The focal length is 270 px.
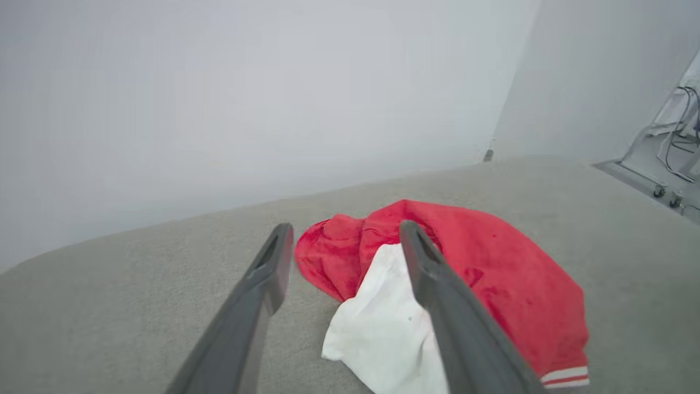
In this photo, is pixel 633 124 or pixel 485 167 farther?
pixel 633 124

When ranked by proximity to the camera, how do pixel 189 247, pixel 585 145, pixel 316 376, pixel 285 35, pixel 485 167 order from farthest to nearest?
pixel 585 145 > pixel 485 167 > pixel 285 35 > pixel 189 247 > pixel 316 376

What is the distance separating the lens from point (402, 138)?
0.63 metres

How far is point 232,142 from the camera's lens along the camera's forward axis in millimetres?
481

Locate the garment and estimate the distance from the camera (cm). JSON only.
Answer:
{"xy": [492, 273], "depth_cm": 23.1}

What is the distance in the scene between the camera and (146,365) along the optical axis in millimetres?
234

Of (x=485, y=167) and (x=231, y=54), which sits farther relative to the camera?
(x=485, y=167)

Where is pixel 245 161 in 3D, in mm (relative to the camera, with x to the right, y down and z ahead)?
(-196, -57, 510)

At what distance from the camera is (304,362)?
237mm

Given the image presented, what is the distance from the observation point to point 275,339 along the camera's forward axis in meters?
0.25

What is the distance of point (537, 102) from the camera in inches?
31.96

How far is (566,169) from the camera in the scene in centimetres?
52.5

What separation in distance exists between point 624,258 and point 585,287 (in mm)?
101

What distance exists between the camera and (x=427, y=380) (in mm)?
189

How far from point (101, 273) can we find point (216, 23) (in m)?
0.37

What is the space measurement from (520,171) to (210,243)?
0.55 metres

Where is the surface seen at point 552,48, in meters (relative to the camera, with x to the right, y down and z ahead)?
(0.567, -0.400, 0.719)

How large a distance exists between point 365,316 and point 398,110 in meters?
0.46
